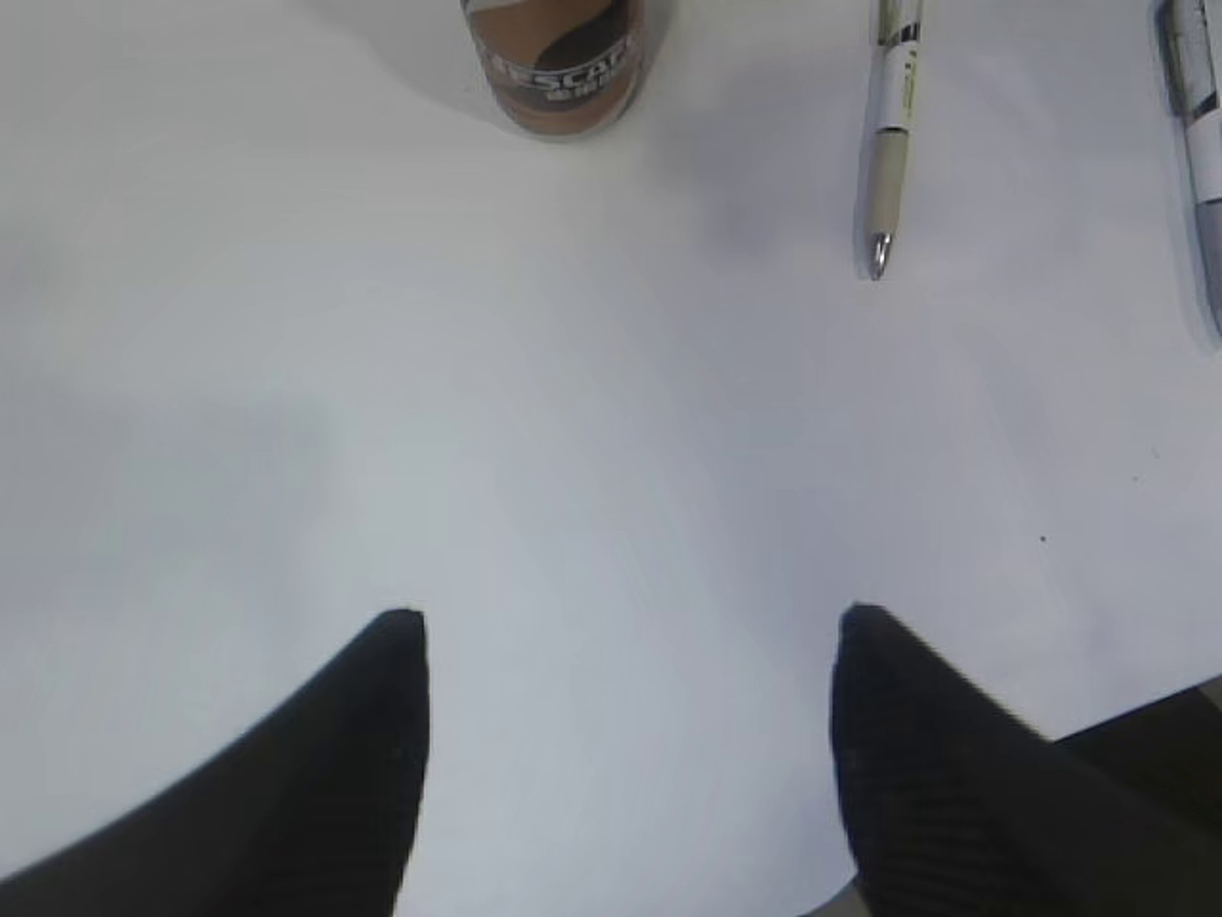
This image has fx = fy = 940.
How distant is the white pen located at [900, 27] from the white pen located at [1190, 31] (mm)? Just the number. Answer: 111
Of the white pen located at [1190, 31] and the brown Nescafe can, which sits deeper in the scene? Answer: white pen
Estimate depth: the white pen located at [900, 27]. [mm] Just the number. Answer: 350
